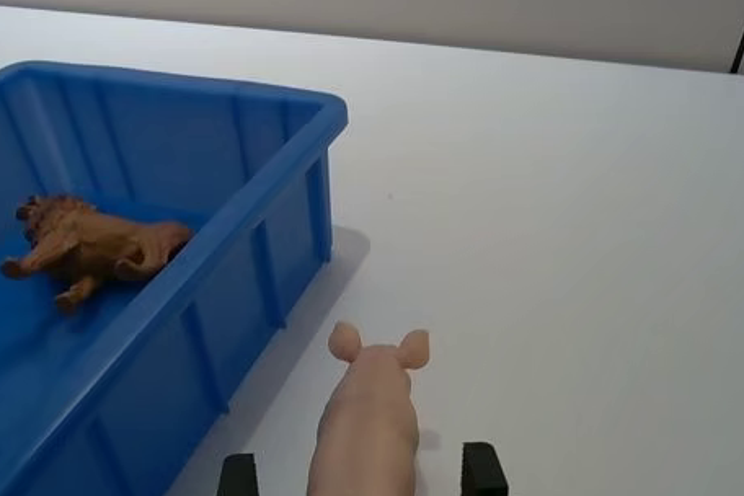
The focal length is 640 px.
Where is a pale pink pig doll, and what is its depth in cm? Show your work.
Position in the image: (361, 464)
Endpoints: (310, 465), (416, 471)
Size in pixels = √((416 − 310)² + (471 − 465)²) = 106 px
Physical size ≈ 2.7 cm
Distance from the camera = focal length × physical size ÷ size in pixels = 640 × 2.7 ÷ 106 = 16.3 cm
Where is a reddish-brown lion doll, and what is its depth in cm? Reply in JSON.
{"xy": [92, 237], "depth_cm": 27.4}
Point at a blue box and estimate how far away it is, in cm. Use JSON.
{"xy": [304, 110], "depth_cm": 26.8}
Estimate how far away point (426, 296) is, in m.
0.28
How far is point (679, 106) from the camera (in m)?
0.40
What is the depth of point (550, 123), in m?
0.39
